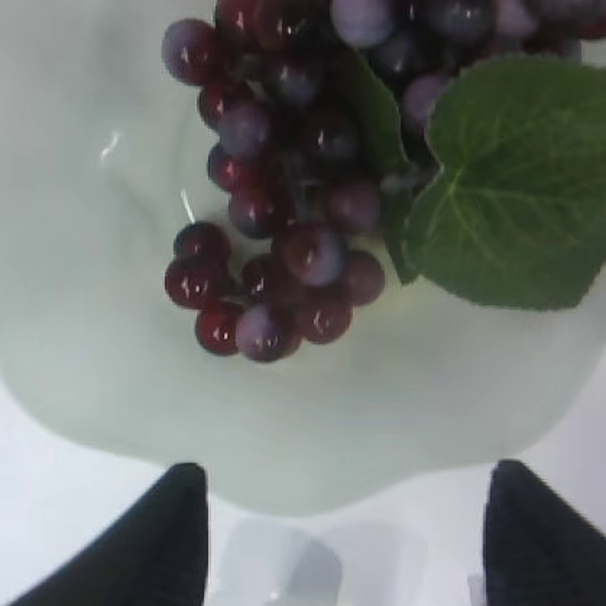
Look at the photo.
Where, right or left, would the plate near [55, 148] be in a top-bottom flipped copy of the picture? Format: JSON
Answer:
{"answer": "left"}
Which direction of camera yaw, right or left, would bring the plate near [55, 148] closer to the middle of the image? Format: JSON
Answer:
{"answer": "left"}
